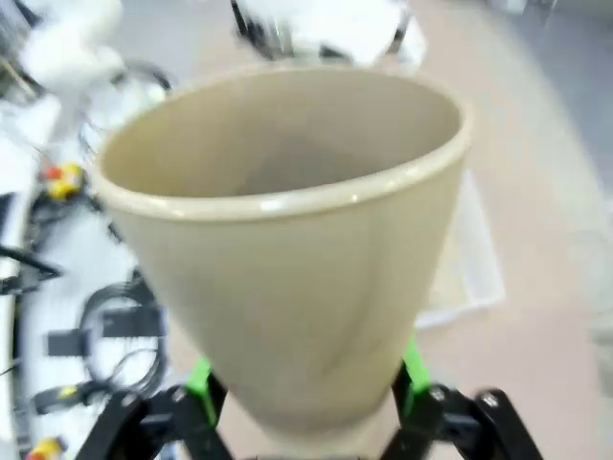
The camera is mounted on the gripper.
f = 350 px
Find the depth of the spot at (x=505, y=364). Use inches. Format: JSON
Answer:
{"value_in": 14.9}
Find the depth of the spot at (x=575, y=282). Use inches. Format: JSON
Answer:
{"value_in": 15.6}
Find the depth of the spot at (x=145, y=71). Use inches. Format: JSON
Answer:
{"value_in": 24.3}
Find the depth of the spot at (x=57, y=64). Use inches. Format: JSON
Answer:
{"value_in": 17.6}
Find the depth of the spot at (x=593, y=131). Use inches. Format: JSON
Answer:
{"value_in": 56.0}
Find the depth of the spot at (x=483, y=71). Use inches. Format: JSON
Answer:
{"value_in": 21.6}
